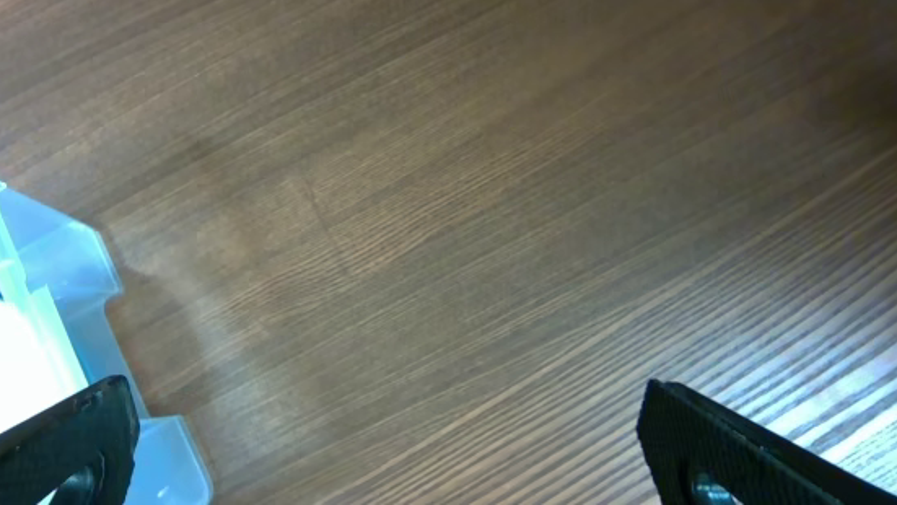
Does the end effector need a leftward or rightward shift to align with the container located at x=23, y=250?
left
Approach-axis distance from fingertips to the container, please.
18.6 centimetres
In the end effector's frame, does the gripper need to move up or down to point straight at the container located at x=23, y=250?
down
